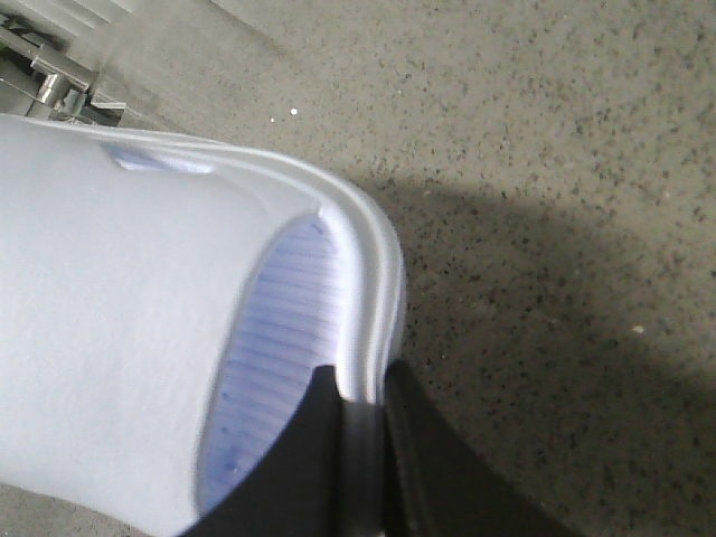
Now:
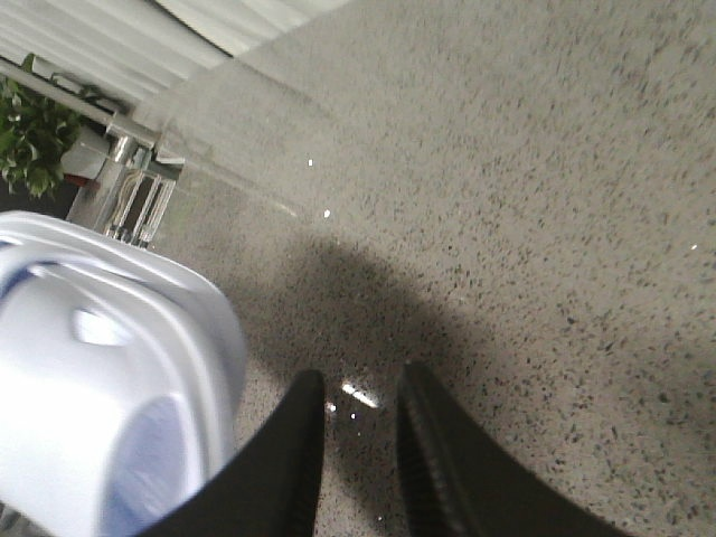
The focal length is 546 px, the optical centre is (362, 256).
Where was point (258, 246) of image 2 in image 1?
hidden
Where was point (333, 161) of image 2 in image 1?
[321, 116]
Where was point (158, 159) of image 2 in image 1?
[93, 103]
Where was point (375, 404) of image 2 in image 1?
hidden
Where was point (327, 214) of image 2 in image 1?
hidden
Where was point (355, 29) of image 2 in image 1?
out of view
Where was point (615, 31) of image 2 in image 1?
out of view
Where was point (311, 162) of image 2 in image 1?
[289, 116]
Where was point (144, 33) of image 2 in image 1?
out of view
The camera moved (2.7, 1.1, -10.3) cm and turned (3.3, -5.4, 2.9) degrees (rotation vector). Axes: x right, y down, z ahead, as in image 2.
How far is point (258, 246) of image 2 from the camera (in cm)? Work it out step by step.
Same point in image 1: hidden, so can't triangulate
Estimated depth ≈ 52.9 cm
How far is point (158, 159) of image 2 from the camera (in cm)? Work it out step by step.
Same point in image 1: (93, 103)
Lens distortion: small
With the camera's turn undone = (93, 103) rotated by (-3.3, 5.4, -2.9) degrees = (151, 154)
Parallax in x = 151 - 158 = -7 px, too small to triangulate
Estimated depth ≈ 107.3 cm
